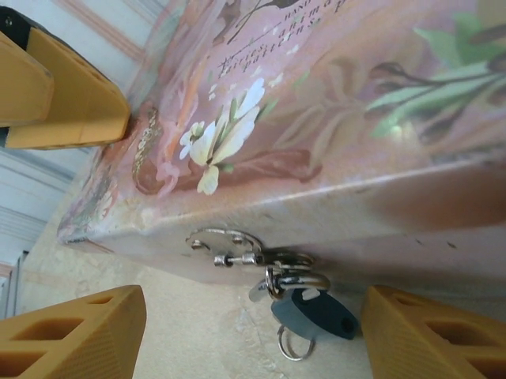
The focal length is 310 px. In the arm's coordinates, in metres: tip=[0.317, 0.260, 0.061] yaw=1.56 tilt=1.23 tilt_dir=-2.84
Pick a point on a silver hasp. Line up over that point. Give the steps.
Silver hasp: pixel (228, 244)
Going straight down, the gripper lands at: (289, 312)
Gap right in the picture ≈ 0.014 m, ignoring height (the point only appears left of the landing spot because of the viewpoint)
Gap up in the picture ≈ 0.005 m
Picture right, in the arm's axes = (cos(yaw), sin(yaw)) = (cos(1.56), sin(1.56)) = (0.011, 1.000)
Picture up, in the arm's axes = (-sin(yaw), cos(yaw)) = (-1.000, 0.011)
Move = gap right * picture right + gap up * picture up = 0.014 * (0.011, 1.000) + 0.005 * (-1.000, 0.011) = (-0.005, 0.014) m
Goal = tip + move = (0.317, 0.260) + (-0.005, 0.014) = (0.312, 0.274) m
Length of the move = sqrt((-0.005)^2 + 0.014^2) = 0.015 m
Already lined up (within 0.02 m)? 0.015 < 0.02, so yes
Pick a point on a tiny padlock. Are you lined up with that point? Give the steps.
Tiny padlock: pixel (318, 317)
Going straight down, the gripper lands at: (289, 312)
Gap right in the picture ≈ 0.007 m
Gap up in the picture ≈ -0.001 m
Picture right, in the arm's axes = (cos(yaw), sin(yaw)) = (cos(1.56), sin(1.56)) = (0.011, 1.000)
Picture up, in the arm's axes = (-sin(yaw), cos(yaw)) = (-1.000, 0.011)
Move = gap right * picture right + gap up * picture up = 0.007 * (0.011, 1.000) + (-0.001) * (-1.000, 0.011) = (0.001, 0.007) m
Goal = tip + move = (0.317, 0.260) + (0.001, 0.007) = (0.318, 0.267) m
Length of the move = sqrt(0.001^2 + 0.007^2) = 0.007 m
Lined up (within 0.02 m)? 0.007 < 0.02, so yes
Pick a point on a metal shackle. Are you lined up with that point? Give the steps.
Metal shackle: pixel (296, 278)
Going straight down, the gripper lands at: (289, 312)
Gap right in the picture ≈ 0.019 m
Gap up in the picture ≈ 0.001 m
Picture right, in the arm's axes = (cos(yaw), sin(yaw)) = (cos(1.56), sin(1.56)) = (0.011, 1.000)
Picture up, in the arm's axes = (-sin(yaw), cos(yaw)) = (-1.000, 0.011)
Move = gap right * picture right + gap up * picture up = 0.019 * (0.011, 1.000) + 0.001 * (-1.000, 0.011) = (-0.001, 0.019) m
Goal = tip + move = (0.317, 0.260) + (-0.001, 0.019) = (0.316, 0.279) m
Length of the move = sqrt((-0.001)^2 + 0.019^2) = 0.019 m
Lined up (within 0.02 m)? 0.019 < 0.02, so yes
